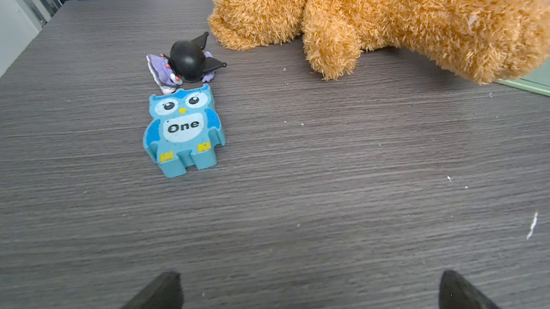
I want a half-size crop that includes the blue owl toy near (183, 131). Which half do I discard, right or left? right
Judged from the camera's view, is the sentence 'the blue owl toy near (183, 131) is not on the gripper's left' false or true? false
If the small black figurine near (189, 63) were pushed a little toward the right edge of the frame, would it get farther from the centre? no
